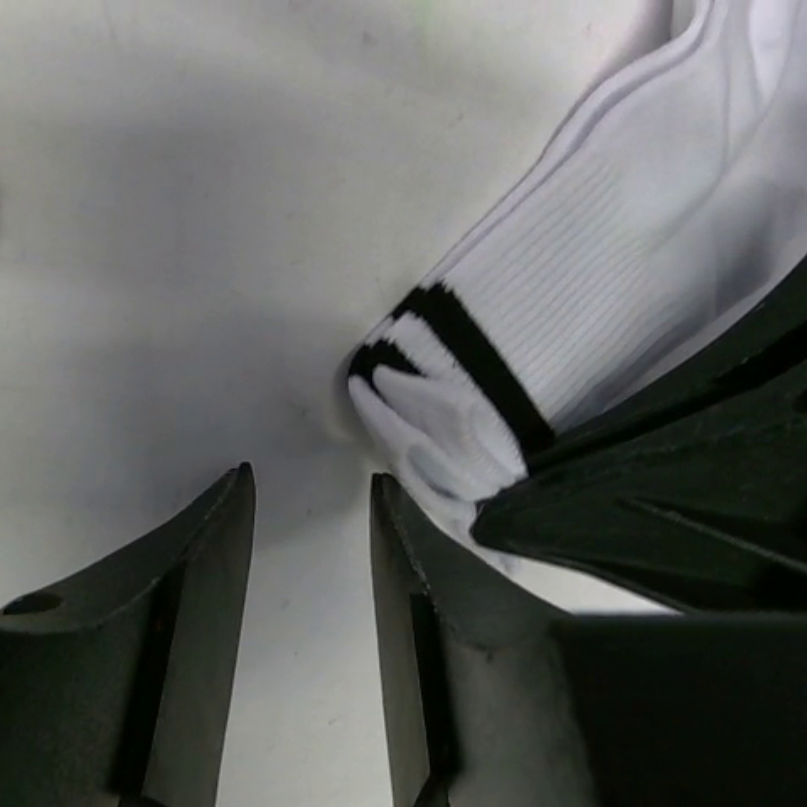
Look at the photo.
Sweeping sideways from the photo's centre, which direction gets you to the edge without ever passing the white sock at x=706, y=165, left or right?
Left.

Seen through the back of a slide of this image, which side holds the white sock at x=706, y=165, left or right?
Left.

